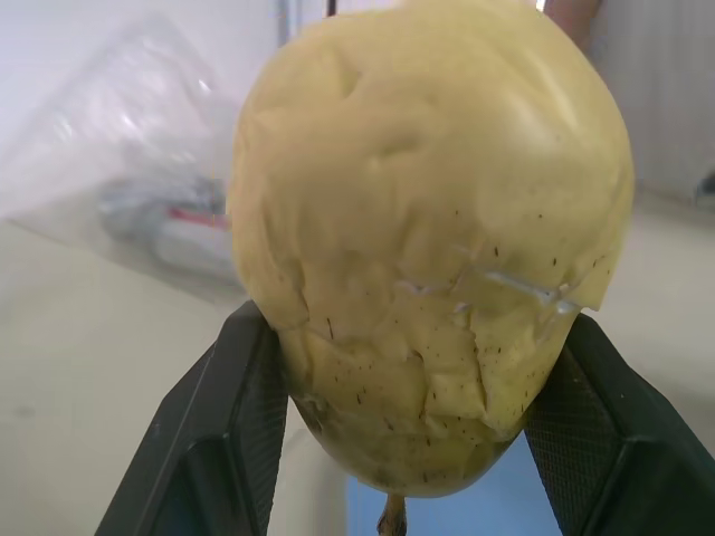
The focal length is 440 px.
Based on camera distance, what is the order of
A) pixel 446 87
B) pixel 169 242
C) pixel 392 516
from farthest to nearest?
pixel 169 242, pixel 392 516, pixel 446 87

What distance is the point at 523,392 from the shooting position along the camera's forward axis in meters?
0.068

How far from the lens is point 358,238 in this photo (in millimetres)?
59

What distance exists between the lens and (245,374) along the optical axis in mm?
64

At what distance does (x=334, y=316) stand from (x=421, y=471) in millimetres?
31

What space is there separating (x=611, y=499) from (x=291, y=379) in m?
0.052

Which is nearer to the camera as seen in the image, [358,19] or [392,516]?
[358,19]

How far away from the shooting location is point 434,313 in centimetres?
6.2

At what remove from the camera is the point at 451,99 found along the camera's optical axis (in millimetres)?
55

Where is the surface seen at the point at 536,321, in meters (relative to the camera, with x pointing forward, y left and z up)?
(0.063, -0.026, -0.007)

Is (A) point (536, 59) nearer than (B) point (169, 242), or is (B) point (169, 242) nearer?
(A) point (536, 59)

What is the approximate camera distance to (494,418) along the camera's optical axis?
6.7cm

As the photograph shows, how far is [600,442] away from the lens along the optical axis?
0.061 metres

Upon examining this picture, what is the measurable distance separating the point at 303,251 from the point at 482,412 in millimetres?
36

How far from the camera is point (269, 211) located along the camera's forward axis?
6.2cm

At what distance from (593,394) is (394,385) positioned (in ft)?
0.095

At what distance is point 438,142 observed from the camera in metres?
0.055

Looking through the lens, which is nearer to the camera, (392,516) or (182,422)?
(182,422)

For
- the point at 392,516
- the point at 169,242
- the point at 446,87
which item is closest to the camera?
the point at 446,87

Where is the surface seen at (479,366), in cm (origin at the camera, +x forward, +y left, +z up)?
(6.4, -1.8, -1.4)

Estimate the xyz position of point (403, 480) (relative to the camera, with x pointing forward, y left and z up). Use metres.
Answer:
(0.075, -0.008, -0.036)

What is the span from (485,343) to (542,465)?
30 mm

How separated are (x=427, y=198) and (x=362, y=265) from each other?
0.013 metres
